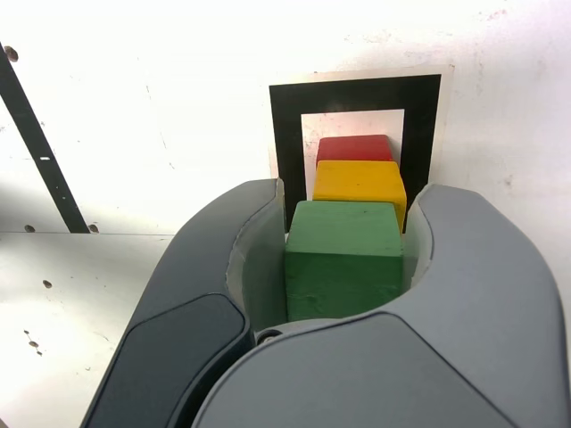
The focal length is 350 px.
Please compare the red cube at pixel (354, 148) and the green cube at pixel (343, 254) and say which is nearer to the camera.
the green cube
how far is the yellow cube at pixel (359, 183) from the red cube at pixel (354, 148) in real life
Report lengths in centimetres.
5.0 centimeters
Please report the distance between the lens and the yellow cube at pixel (359, 183). Report lengths in centimetres.
15.9 centimeters
Can you estimate how far the green cube at pixel (343, 254) is from the black strip at pixel (36, 144) (centimetres)?
25.8 centimeters
Am I right that the black strip at pixel (36, 144) is closer to the camera than the surface at (390, 278), or not? Answer yes or no.
no
Any idea how far the surface at (342, 193) is from the surface at (168, 353) (centimetres)?
10.6 centimeters
How much more depth does the surface at (40, 234) have than the surface at (342, 193) (centimetres)?
15.4 centimeters
Could you check if the surface at (168, 353) is closer to the camera than 10 centimeters? Answer yes or no.
yes
